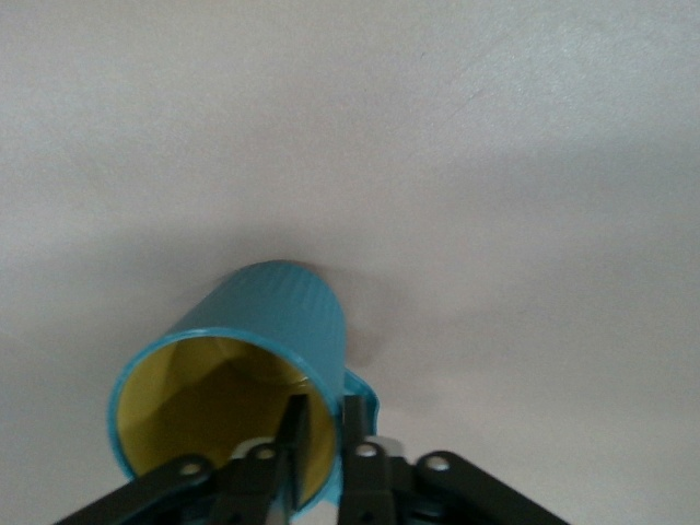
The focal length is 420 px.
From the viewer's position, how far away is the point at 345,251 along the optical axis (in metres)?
0.222

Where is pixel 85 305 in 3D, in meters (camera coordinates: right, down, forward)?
(-0.148, 0.023, 0.233)

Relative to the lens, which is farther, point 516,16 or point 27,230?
point 27,230

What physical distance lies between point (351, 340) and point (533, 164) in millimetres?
130

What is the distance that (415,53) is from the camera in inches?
7.86

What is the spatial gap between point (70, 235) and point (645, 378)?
326 millimetres

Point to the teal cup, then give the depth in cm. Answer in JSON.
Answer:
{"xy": [245, 365], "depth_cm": 22.8}

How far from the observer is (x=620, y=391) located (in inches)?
9.40

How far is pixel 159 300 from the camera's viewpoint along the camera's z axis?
23.0 cm

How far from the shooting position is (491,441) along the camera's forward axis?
24.7cm

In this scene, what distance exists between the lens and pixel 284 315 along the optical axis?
0.161m

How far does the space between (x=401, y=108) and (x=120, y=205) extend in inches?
5.95

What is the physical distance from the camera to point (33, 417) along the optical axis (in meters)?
0.251

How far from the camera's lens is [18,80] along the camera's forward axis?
8.05 inches

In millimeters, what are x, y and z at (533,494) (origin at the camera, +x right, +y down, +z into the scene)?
(107, 137, 249)

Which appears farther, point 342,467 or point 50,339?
point 50,339

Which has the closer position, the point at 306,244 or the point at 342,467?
the point at 342,467

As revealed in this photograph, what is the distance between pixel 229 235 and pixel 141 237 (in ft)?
0.154
